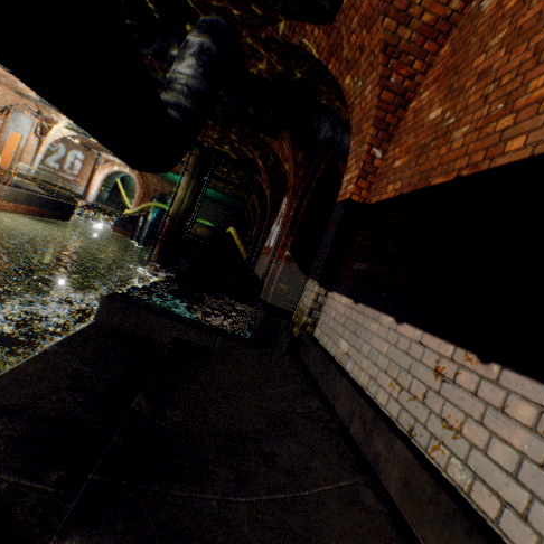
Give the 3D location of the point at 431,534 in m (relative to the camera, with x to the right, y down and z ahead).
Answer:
(0.64, 1.04, 1.43)

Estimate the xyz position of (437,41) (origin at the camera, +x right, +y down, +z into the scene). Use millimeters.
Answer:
(1647, -2285, 3476)

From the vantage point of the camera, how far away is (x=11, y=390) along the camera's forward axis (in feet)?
7.35

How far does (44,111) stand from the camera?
68.7ft

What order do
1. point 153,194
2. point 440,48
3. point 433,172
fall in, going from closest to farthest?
point 433,172 → point 440,48 → point 153,194

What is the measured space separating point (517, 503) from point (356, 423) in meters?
1.10

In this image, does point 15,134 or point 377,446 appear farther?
point 15,134

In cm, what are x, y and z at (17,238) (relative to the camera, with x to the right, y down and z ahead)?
(-1384, -181, 1991)

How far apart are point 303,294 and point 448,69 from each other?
273 centimetres

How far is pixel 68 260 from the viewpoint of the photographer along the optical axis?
29.4 m

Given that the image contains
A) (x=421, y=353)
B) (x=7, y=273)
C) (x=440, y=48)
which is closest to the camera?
(x=421, y=353)

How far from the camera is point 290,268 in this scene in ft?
27.5

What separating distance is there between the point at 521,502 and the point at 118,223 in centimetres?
3213

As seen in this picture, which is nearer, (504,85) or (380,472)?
(380,472)

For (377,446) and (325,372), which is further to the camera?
(325,372)

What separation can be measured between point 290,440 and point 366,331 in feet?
3.41

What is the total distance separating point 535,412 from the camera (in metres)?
1.30

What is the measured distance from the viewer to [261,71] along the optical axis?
6.97 m

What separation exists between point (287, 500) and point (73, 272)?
99.9 ft

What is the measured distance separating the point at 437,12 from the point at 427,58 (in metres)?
0.38

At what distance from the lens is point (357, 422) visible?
2277mm

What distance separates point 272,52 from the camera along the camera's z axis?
6.28m

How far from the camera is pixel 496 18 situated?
2.66m
